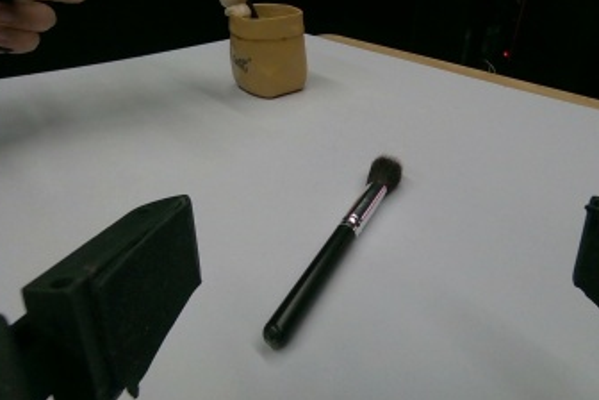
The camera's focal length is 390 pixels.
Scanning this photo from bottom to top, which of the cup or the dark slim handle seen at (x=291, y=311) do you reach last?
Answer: the cup
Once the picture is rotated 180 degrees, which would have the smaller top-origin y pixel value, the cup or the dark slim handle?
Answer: the dark slim handle
